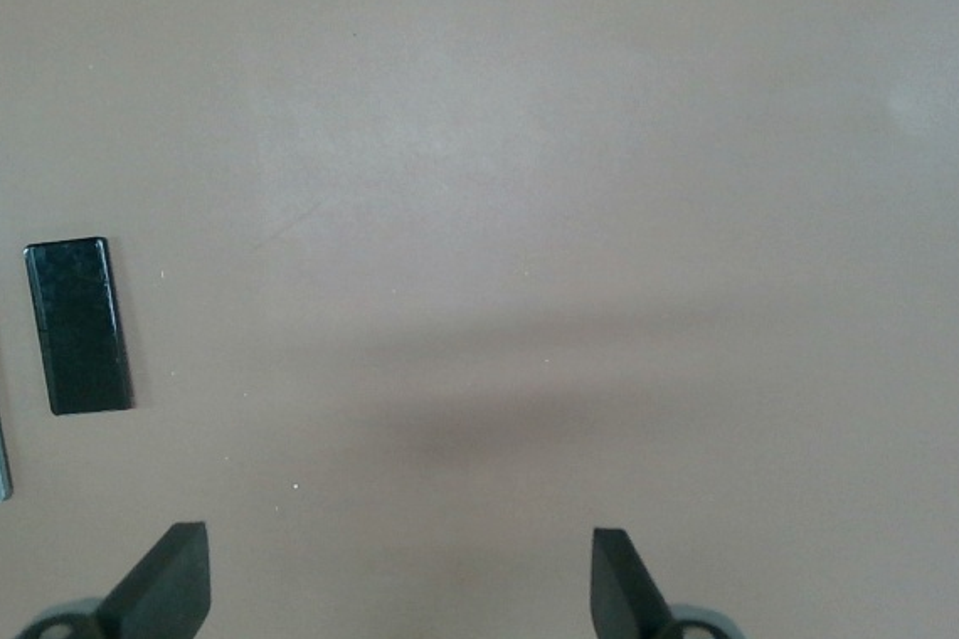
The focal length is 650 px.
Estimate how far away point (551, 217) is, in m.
0.567
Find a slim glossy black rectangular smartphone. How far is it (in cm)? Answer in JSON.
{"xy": [84, 357], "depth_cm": 58.6}
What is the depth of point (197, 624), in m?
0.146
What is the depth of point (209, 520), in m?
0.607
